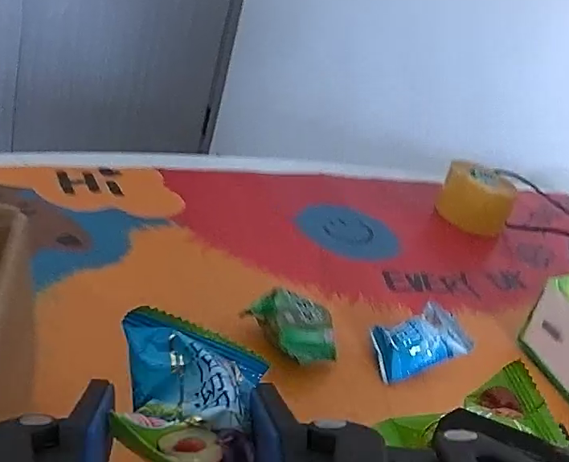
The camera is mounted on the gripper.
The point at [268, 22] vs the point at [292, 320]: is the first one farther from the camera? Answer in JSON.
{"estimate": true}
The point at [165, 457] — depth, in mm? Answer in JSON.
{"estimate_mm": 132}
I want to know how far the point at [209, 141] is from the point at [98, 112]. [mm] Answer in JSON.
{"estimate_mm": 424}
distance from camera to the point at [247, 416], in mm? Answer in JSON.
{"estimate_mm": 140}
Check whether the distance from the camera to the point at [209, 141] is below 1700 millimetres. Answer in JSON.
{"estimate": false}
